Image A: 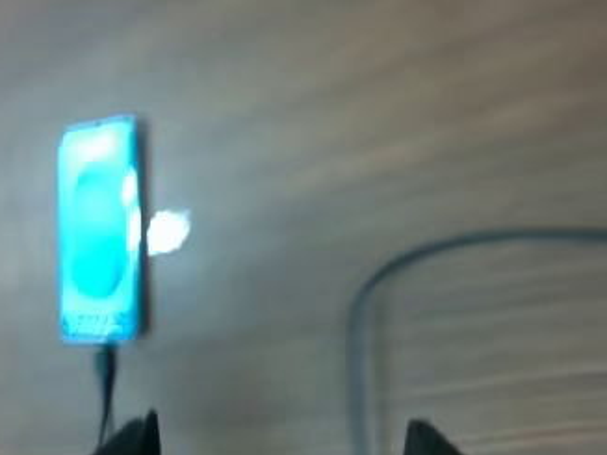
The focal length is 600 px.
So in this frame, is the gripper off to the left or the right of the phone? Right
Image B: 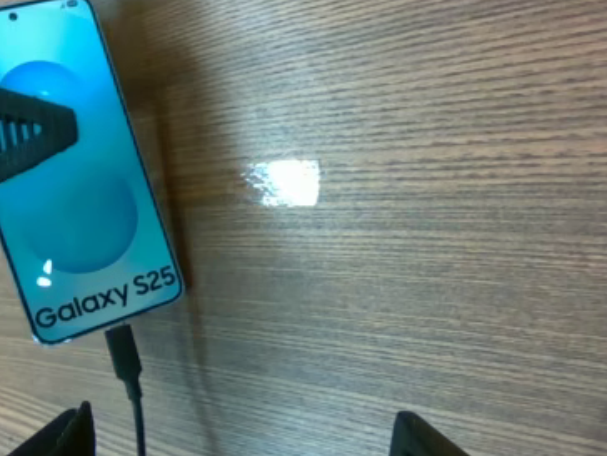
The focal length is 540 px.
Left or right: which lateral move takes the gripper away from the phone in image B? Right
